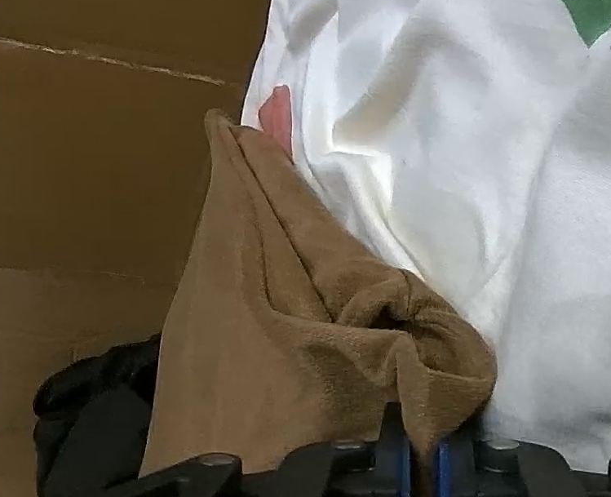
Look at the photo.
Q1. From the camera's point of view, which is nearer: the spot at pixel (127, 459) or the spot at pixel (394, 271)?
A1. the spot at pixel (394, 271)

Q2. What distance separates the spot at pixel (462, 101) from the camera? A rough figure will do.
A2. The spot at pixel (462, 101) sits about 160 mm away.

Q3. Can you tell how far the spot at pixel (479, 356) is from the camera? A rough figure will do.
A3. Its depth is about 131 mm.

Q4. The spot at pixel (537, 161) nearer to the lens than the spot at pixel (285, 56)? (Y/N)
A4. Y

